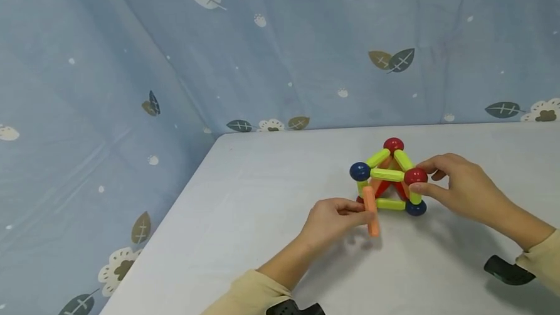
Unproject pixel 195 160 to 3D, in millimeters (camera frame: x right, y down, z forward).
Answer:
(-216, 9, 788)

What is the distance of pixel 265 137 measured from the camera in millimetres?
764

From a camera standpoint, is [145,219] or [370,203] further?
[145,219]

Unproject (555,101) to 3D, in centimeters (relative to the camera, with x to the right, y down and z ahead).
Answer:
(57.3, -12.8, 53.4)

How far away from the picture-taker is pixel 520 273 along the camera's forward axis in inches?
12.21

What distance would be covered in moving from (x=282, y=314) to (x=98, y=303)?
345 mm

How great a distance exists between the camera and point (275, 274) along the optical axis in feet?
1.20

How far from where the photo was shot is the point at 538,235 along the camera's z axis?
27.8cm

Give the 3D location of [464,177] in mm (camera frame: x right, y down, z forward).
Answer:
(229, 28, 336)

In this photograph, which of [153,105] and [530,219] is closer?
[530,219]

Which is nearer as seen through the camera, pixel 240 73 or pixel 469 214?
pixel 469 214

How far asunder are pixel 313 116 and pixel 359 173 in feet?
0.97

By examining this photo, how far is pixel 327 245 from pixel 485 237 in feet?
0.83

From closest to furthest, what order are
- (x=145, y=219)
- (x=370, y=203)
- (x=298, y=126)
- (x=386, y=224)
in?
(x=370, y=203)
(x=386, y=224)
(x=145, y=219)
(x=298, y=126)

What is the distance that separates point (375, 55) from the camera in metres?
0.54

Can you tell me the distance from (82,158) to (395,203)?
0.52 m

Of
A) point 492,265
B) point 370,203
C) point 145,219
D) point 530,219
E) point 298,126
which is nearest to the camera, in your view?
point 530,219

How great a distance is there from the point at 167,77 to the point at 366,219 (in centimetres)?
57.3

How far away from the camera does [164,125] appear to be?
699 mm

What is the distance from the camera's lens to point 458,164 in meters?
0.36

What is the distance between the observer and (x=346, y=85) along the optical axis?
61.8 cm

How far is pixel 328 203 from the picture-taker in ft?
1.40

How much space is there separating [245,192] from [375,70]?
38.4 cm
